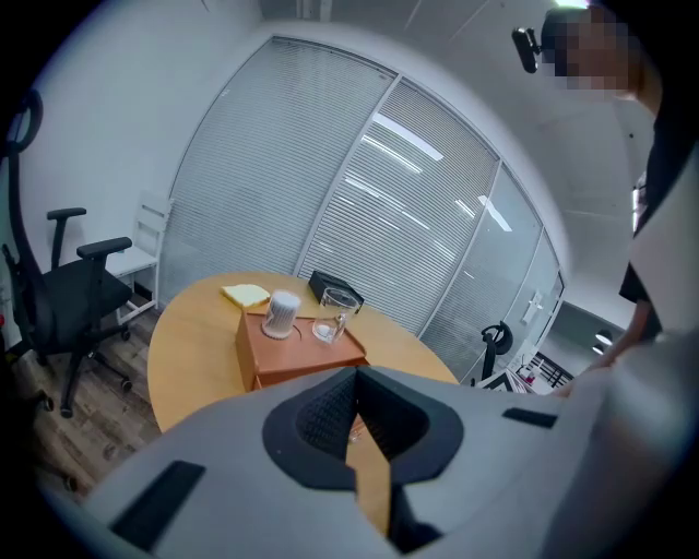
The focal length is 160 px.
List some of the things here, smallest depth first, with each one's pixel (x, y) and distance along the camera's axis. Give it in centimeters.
brown box: [264, 361], 21.6 cm
white cotton swab container: [283, 307], 26.4 cm
clear glass mug: [336, 307], 32.0 cm
black box: [319, 281], 77.2 cm

